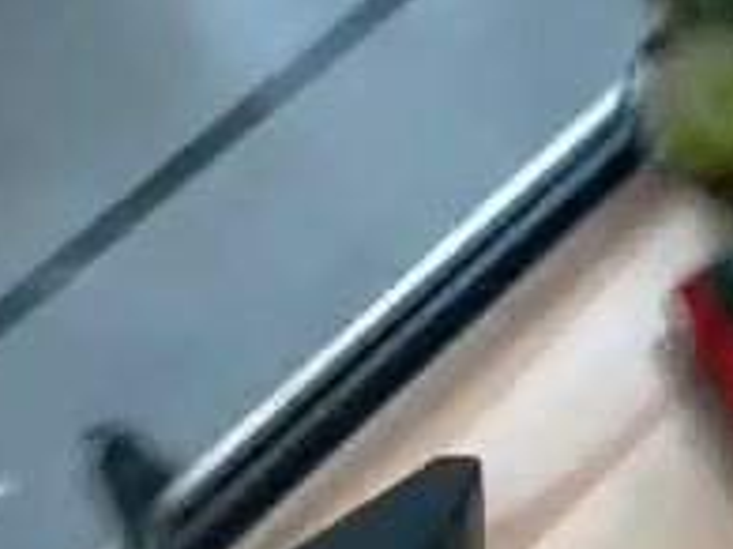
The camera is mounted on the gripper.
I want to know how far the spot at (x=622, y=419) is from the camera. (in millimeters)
About 446 mm from the camera.
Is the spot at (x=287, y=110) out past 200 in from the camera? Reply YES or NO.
NO.
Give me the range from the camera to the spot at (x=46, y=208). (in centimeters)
The spot at (x=46, y=208) sits about 210 cm away.
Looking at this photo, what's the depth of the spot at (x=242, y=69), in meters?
2.12 m from the camera.
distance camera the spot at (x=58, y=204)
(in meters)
Its depth is about 2.09 m.
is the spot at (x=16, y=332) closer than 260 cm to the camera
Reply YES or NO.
YES.
